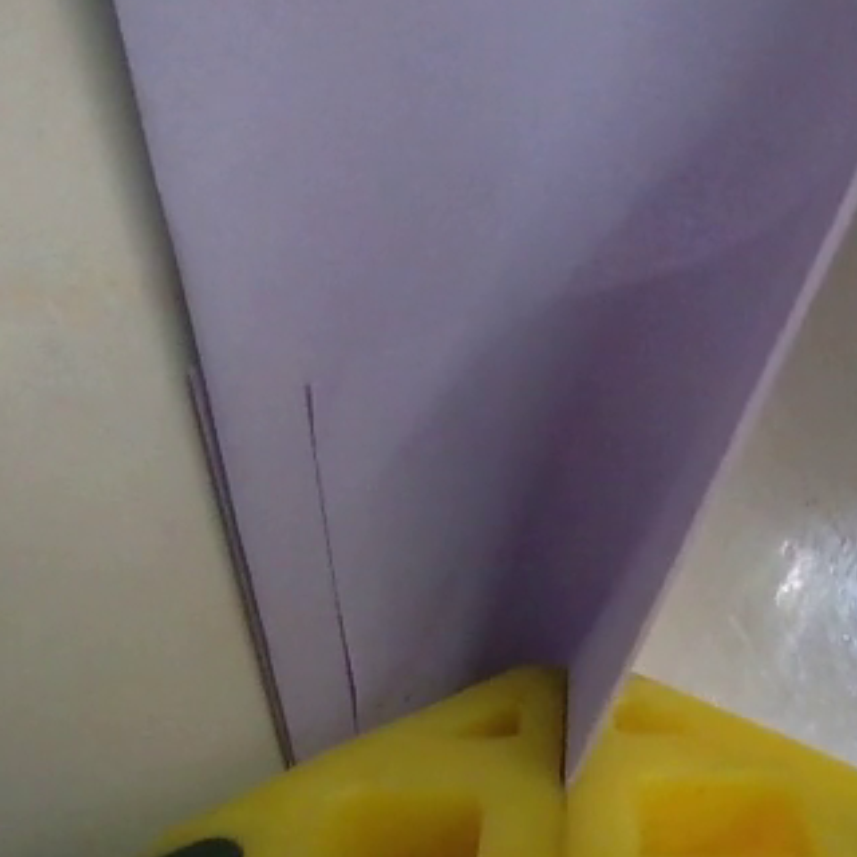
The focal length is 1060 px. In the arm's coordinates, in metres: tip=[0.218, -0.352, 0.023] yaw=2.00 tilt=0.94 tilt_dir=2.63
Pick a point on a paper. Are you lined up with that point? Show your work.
Paper: at (550, 92)
Spot straight below the gripper: (507, 705)
Error right in the picture ≈ 0.006 m
Error up in the picture ≈ 0.059 m
Picture right, in the arm's axes = (cos(yaw), sin(yaw)) = (cos(2.00), sin(2.00)) = (-0.416, 0.909)
Picture up, in the arm's axes = (-sin(yaw), cos(yaw)) = (-0.909, -0.416)
Move = error right · picture right + error up · picture up = 0.006 · (-0.416, 0.909) + 0.059 · (-0.909, -0.416) = (-0.056, -0.019) m
Goal = tip + move = (0.218, -0.352) + (-0.056, -0.019) = (0.162, -0.371) m
Length of the move = √((-0.056)² + (-0.019)²) = 0.059 m
Lined up (within 0.02 m)? 0.059 ≥ 0.02, so no
